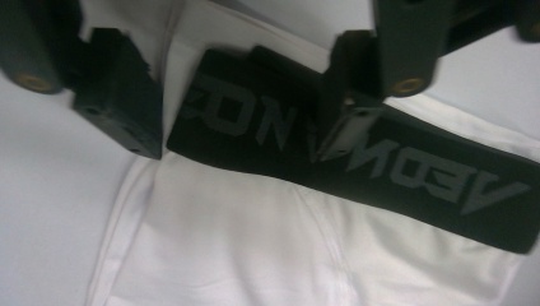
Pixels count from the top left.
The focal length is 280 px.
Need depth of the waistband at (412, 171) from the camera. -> 4.7 in.
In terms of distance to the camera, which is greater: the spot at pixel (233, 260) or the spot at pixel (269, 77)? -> The spot at pixel (233, 260).
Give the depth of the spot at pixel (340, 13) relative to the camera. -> 5.0 in.
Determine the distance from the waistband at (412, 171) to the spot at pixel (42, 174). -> 6.6 in.
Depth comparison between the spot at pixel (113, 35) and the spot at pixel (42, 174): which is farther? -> The spot at pixel (42, 174).
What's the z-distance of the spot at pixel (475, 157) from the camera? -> 4.9 in.
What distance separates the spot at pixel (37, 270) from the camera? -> 5.5 in.
